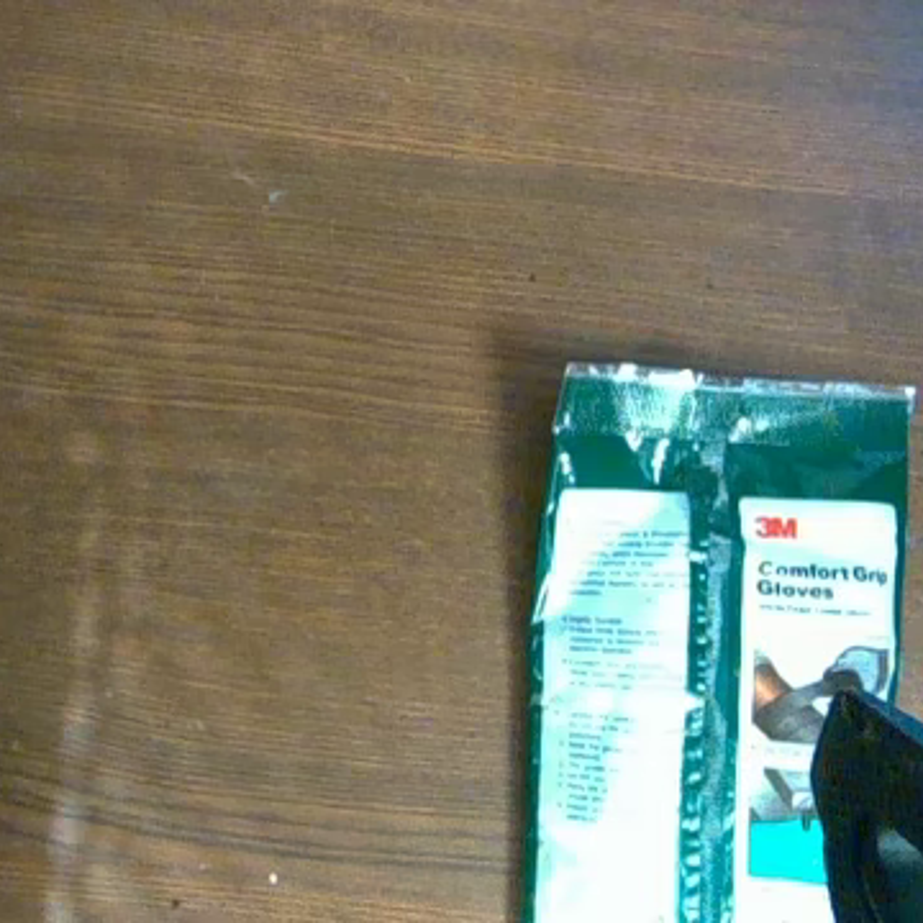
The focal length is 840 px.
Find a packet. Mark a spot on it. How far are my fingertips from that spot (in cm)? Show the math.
Where the fingertips would meet: pixel (343, 757), depth ≈ 9.5 cm
Packet: pixel (729, 478), depth ≈ 30.1 cm
Ahead = object depth - fingertip depth = 30.1 - 9.5 = 20.6 cm
Right of the fingertips ≈ 13.8 cm
Down from the fingertips ≈ -2.8 cm
Straight-line distance = √(ahead² + right² + down²) = √(20.6² + 13.8² + (-2.8)²) = 25.0 cm
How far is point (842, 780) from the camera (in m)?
0.08
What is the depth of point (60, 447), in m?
0.32
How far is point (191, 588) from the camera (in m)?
0.31
